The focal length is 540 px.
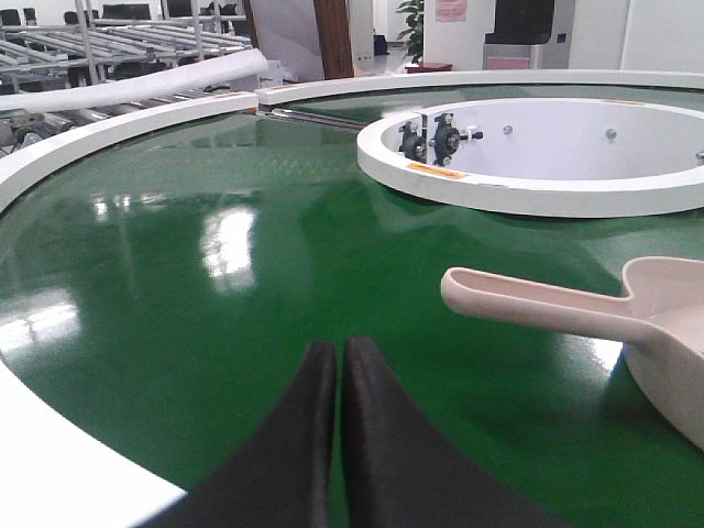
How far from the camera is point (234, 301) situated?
18.92 inches

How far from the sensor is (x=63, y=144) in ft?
3.013

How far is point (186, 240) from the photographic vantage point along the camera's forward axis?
61.5 centimetres

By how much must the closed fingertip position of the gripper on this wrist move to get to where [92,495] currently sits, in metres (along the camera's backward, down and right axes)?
(-0.153, 0.098, -0.122)

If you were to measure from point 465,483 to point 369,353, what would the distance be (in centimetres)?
5.1

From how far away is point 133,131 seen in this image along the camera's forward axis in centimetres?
111.3

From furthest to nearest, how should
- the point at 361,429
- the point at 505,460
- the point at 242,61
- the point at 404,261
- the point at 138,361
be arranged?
the point at 242,61 → the point at 404,261 → the point at 138,361 → the point at 505,460 → the point at 361,429

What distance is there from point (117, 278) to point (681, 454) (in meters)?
0.472

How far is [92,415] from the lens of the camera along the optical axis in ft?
1.154

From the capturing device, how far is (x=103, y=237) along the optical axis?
2.065ft

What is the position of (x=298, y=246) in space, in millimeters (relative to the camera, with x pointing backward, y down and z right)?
(-585, 8, -42)

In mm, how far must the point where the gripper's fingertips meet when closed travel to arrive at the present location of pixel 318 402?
32

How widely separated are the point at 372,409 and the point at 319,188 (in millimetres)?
689

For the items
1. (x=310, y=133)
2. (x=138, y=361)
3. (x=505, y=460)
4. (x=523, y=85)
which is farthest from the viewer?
(x=523, y=85)

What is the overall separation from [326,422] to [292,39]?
2161mm

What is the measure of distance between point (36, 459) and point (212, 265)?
0.275 m

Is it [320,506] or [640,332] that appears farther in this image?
[640,332]

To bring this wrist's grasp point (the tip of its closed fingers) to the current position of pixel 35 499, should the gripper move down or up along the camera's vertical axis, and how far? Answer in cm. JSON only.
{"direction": "down", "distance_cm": 9.8}

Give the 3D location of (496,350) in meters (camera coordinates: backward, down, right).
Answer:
(-0.397, 0.081, 0.116)

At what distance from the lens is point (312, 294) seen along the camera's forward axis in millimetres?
489

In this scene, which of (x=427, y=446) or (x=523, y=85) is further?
(x=523, y=85)

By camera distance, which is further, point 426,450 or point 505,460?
point 505,460

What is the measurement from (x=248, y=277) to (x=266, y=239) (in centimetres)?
9.1

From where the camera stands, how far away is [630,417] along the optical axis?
0.330m

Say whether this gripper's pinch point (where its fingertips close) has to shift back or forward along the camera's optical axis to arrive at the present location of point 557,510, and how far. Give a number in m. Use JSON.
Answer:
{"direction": "forward", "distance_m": 0.152}

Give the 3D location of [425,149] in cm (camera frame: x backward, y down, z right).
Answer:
(-101.3, -16.8, 16.4)

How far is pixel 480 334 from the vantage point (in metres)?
0.415
